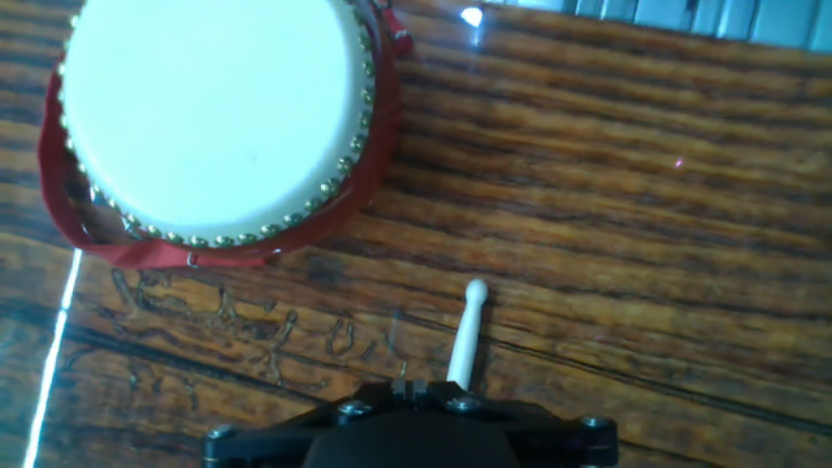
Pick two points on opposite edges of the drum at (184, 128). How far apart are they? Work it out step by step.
Actual size ≈ 17.7 cm
Endpoints: (64, 128), (397, 128)
Apparent size = 397 − 64 = 333 px
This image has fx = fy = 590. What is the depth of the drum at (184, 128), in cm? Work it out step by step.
Distance from the camera = focal length × actual size ÷ apparent size = 590 × 17.7 ÷ 333 = 31.4 cm
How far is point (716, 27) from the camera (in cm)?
40.1
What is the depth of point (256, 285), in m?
0.416
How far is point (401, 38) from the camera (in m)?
0.404
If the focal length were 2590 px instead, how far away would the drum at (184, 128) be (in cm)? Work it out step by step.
Distance from the camera = focal length × actual size ÷ apparent size = 2590 × 17.7 ÷ 333 = 137.7 cm
